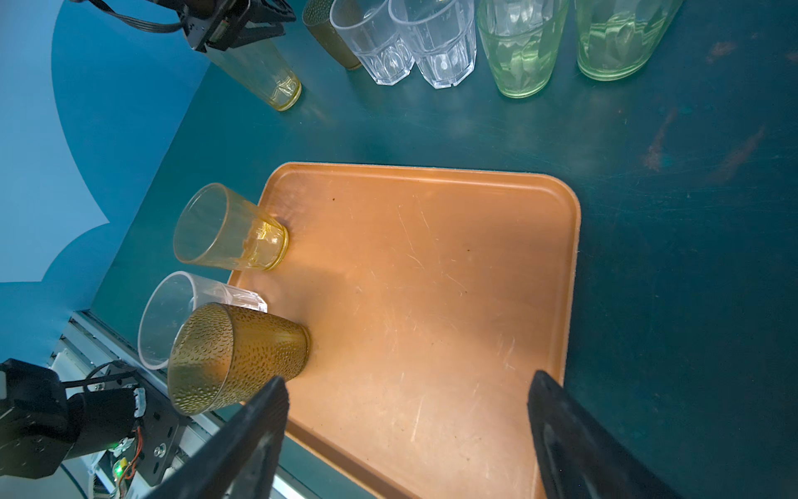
Query: If x were measured rightward from the left edge, which of the amber tumbler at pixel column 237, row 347 and the image centre would have the higher x, the centre or the object?
Result: The centre.
Query: For someone facing the lens head-on, which arm, left or right, could reach the amber tumbler without crossing their body?
Result: Right.
